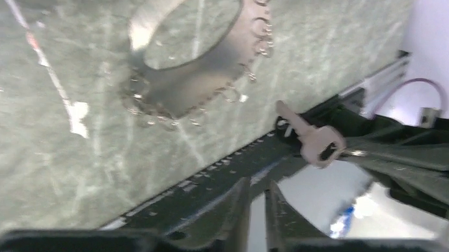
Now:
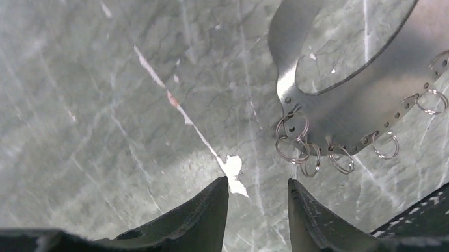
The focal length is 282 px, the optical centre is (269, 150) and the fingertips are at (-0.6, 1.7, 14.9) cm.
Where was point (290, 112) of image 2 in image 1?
[135, 78]
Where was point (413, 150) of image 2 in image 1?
[216, 124]
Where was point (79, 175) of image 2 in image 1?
out of view
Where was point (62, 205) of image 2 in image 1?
out of view
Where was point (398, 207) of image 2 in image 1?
[201, 164]
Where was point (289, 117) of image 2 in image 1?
[134, 81]
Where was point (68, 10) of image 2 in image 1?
out of view
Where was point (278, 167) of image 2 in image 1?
[119, 118]
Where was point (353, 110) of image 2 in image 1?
[181, 88]
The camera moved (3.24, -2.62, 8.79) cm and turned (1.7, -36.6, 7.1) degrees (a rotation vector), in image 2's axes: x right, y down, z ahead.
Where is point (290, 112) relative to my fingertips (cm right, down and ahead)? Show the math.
In image 1: (135, 78)
Lens distortion: small, but the point shifts too little to triangulate reliably
Estimated depth ≈ 18.2 cm
Right of the camera = (x - centre x) * depth / focal length = (290 - 269) * 18.2 / 282 = 1.4 cm
Down from the camera = (y - centre y) * depth / focal length = (112 - 150) * 18.2 / 282 = -2.5 cm
From the fingertips = (right, down, depth) - fingertips = (1.4, -2.5, 18.2) - (-0.6, 1.7, 14.9) = (2.0, -4.2, 3.3) cm
Would the fingertips close on that exact spot? no
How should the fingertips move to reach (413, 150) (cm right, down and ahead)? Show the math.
In image 1: (216, 124)
Lens distortion: small
Corrected for the turn = (216, 124) rotated by (-1.7, 36.6, -7.1) degrees = (403, 126)
Parallax in y = 126 - 150 = -24 px
Pixels from centre = 126 - 150 = -24 px
Depth = (focal length * move down - pixels from centre * move ahead) / parallax = (282 * (-2.62) - (-24) * 8.79) / (-24) = (-738.84 - (-210.96)) / (-24) = -527.88 / (-24) = 22.0 cm
Right of the camera = (x - centre x) * depth / focal length = (413 - 269) * 22.0 / 282 = 11.2 cm
Down from the camera = (y - centre y) * depth / focal length = (150 - 150) * 22.0 / 282 = 0.0 cm
From the fingertips = (right, down, depth) - fingertips = (11.2, 0.0, 22.0) - (-0.6, 1.7, 14.9) = (11.8, -1.7, 7.1) cm
Would the fingertips close on that exact spot? no
